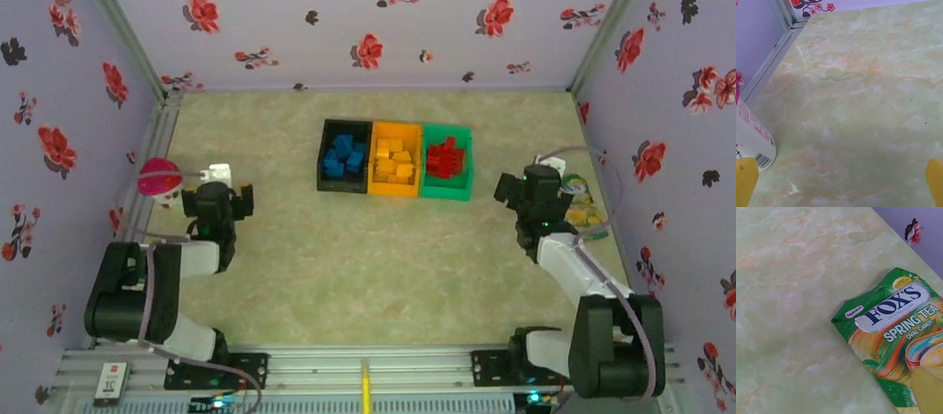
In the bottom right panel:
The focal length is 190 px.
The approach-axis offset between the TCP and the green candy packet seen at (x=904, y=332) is 10 cm.
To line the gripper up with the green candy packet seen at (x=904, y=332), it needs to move 9 cm to the right.
